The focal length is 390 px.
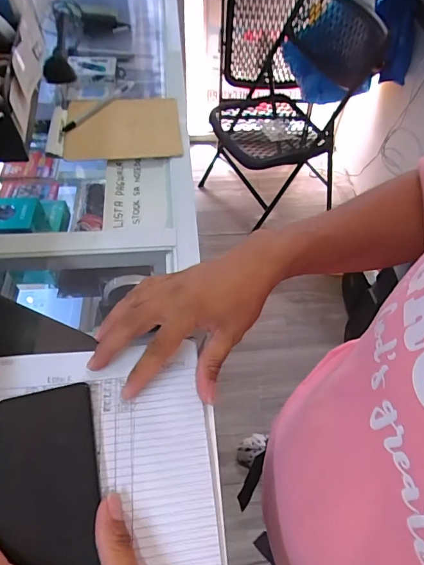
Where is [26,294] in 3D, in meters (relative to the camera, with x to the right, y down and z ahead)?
(-0.391, 0.025, 0.836)

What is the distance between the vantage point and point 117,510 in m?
0.281

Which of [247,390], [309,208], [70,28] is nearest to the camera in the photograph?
[70,28]

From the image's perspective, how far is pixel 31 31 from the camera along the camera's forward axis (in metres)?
0.545

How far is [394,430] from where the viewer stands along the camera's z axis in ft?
0.730

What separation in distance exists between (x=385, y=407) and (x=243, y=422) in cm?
120.4

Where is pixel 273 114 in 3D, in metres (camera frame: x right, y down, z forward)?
(0.270, -0.736, 1.691)

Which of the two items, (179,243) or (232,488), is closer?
(179,243)

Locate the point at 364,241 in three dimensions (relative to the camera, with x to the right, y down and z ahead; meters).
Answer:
(0.158, -0.043, 0.393)

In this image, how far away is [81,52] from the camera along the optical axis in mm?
1007

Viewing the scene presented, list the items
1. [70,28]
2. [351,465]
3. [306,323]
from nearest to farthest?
1. [351,465]
2. [70,28]
3. [306,323]

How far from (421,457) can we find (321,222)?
24.0 cm

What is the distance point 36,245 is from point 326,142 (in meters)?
1.356

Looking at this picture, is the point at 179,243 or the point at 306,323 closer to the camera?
the point at 179,243

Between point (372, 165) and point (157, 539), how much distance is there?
1808mm

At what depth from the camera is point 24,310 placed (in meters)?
0.499

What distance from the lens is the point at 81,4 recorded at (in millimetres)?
963

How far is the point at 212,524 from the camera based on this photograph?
28.9 centimetres

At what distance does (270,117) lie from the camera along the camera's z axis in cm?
168.1

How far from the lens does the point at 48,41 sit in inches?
39.04

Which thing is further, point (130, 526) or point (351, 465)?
point (130, 526)

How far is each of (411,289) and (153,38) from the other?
114.0 cm

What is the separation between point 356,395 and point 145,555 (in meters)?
0.188
